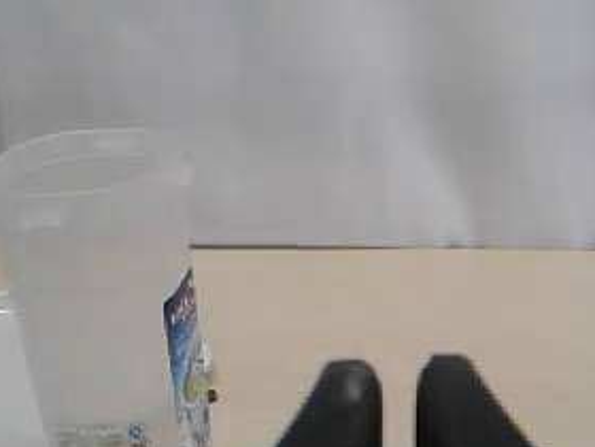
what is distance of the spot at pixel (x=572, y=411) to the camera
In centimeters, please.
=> 51.9
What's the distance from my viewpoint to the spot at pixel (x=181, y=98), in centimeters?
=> 71.5
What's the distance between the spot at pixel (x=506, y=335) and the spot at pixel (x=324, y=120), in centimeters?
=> 19.8
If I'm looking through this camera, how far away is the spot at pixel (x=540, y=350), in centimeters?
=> 57.5
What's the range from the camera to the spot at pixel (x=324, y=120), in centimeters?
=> 69.8
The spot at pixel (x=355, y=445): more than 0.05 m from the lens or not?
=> Yes
